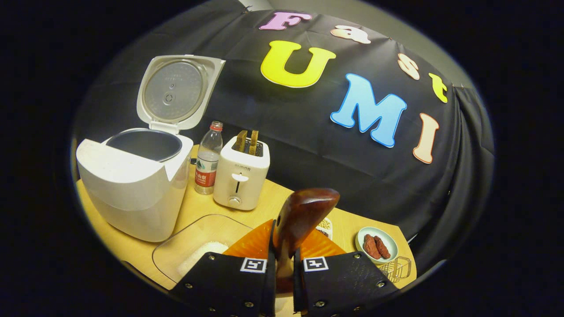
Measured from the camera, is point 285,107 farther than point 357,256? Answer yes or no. yes
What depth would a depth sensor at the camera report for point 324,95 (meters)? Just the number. 0.52
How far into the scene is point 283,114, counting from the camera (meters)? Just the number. 0.56
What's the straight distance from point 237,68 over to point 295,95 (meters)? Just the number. 0.34
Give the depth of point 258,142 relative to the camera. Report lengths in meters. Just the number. 0.45
